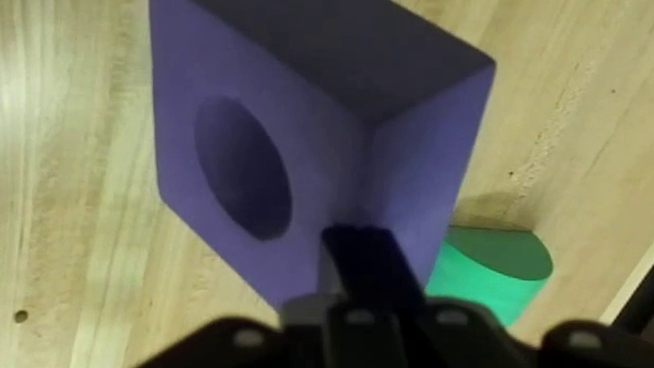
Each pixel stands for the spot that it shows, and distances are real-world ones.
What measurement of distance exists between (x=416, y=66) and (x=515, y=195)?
27.9 cm

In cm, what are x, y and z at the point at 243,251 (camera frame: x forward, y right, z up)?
(20.5, -2.2, -1.8)

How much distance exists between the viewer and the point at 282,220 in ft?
0.638

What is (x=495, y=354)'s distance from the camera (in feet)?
0.397

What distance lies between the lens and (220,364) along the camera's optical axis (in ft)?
0.361

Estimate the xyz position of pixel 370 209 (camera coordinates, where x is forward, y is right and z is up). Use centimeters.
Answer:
(16.2, 0.8, -0.5)

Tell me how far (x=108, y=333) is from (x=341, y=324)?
253 mm

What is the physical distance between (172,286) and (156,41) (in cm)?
17.6

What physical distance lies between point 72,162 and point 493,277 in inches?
8.50

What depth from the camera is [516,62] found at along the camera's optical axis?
14.48 inches

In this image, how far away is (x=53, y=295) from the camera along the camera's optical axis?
32.2cm

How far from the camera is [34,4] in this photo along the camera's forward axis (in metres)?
0.247

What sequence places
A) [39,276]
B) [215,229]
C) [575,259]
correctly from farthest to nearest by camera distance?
[575,259]
[39,276]
[215,229]

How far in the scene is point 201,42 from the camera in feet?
0.598

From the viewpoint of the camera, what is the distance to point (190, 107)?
0.653 ft

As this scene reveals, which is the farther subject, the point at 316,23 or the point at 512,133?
the point at 512,133

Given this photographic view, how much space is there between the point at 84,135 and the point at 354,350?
0.197 m

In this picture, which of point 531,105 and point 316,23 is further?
point 531,105

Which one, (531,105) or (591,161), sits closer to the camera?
(531,105)

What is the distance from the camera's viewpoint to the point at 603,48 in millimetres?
391

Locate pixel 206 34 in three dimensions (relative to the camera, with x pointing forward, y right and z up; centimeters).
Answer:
(18.0, -2.8, 3.4)

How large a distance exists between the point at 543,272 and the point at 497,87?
10.7 centimetres

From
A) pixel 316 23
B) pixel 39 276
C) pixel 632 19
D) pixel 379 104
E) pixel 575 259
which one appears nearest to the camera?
pixel 379 104
